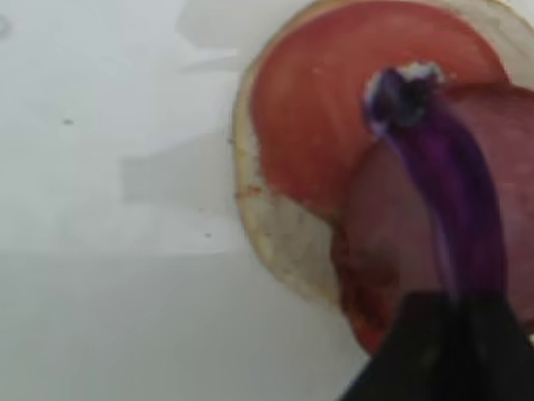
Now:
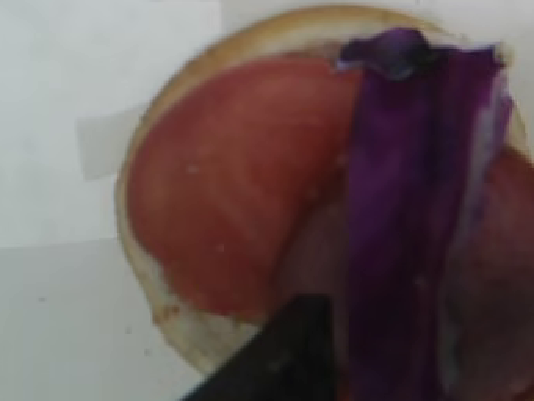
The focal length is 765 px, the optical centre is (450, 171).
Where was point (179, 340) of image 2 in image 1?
[250, 218]
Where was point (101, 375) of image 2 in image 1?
[167, 242]
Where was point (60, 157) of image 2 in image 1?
[198, 45]
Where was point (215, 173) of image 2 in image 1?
[332, 78]
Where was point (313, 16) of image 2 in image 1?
out of view
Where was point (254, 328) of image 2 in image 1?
[318, 223]
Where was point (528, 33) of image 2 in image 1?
out of view
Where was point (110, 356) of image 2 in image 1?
[181, 227]
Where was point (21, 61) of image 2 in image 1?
out of view
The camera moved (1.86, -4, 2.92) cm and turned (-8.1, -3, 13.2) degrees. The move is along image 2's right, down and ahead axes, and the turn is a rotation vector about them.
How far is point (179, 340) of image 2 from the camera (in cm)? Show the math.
Match in image 1: (250, 218)
Lens distortion: small
Without the rotation = (250, 218) rotated by (8.1, 3, -13.2) degrees = (296, 150)
Shift in y = 150 - 340 = -190 px
Pixels from centre = 150 - 171 = -21 px
Depth = (focal length · move down - pixels from centre · move ahead) / shift = (765 · (-4) - (-21) · 2.92) / (-190) = (-3060 - (-61.32)) / (-190) = -2998.68 / (-190) = 15.8 cm
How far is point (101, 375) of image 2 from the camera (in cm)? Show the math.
Match in image 1: (167, 242)
Lens distortion: small
Without the rotation = (167, 242) rotated by (8.1, 3, -13.2) degrees = (224, 191)
Shift in y = 191 - 375 = -184 px
Pixels from centre = 191 - 171 = 20 px
Depth = (focal length · move down - pixels from centre · move ahead) / shift = (765 · (-4) - 20 · 2.92) / (-184) = (-3060 - 58.4) / (-184) = -3118.4 / (-184) = 16.9 cm
